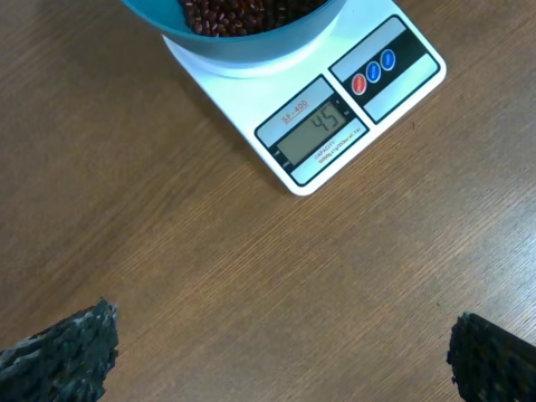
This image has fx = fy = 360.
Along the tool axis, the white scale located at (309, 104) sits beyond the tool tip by 20.3 cm.
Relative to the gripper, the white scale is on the right.
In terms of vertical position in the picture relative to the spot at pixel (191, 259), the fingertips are further down.
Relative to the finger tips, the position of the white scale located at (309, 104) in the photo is higher.
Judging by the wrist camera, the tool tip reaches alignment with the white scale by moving up.
